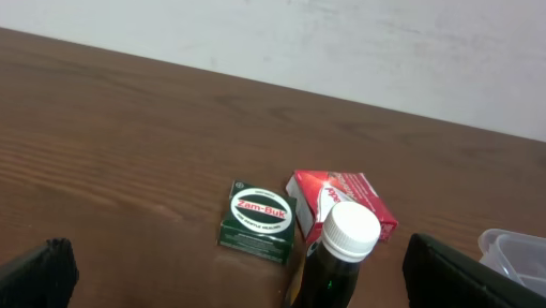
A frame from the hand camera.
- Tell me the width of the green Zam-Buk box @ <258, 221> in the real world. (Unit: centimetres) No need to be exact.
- Something like 6 centimetres.
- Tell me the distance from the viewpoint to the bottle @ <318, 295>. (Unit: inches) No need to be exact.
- 8 inches from the camera.
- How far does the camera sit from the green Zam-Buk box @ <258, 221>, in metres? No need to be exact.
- Estimated at 0.30 metres.
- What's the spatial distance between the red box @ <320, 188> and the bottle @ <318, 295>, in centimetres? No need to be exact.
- Close to 14 centimetres.
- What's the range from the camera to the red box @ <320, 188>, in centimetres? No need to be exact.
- The depth is 33 centimetres.
